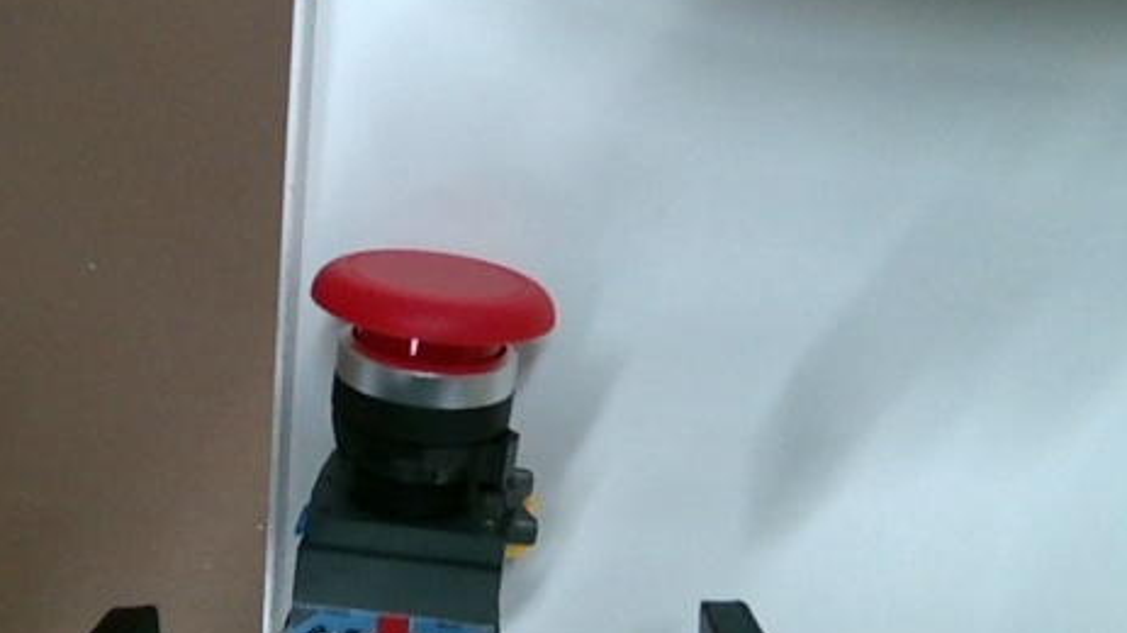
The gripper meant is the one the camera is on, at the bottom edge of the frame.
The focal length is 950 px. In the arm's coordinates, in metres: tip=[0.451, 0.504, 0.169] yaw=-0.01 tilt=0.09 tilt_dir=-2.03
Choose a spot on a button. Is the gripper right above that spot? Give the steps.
Button: pixel (417, 473)
Spot straight below the gripper: (459, 453)
Offset right in the picture: about -0.010 m
Offset up in the picture: about -0.005 m
Picture right, in the arm's axes = (cos(yaw), sin(yaw)) = (cos(-0.01), sin(-0.01)) = (1.000, -0.010)
Picture up, in the arm's axes = (-sin(yaw), cos(yaw)) = (0.010, 1.000)
Move = offset right * picture right + offset up * picture up = -0.010 * (1.000, -0.010) + (-0.005) * (0.010, 1.000) = (-0.010, -0.005) m
New position = tip + move = (0.451, 0.504) + (-0.010, -0.005) = (0.441, 0.499) m
Distance to move = sqrt((-0.010)^2 + (-0.005)^2) = 0.011 m
Lined up (within 0.02 m)? 0.011 < 0.02, so yes
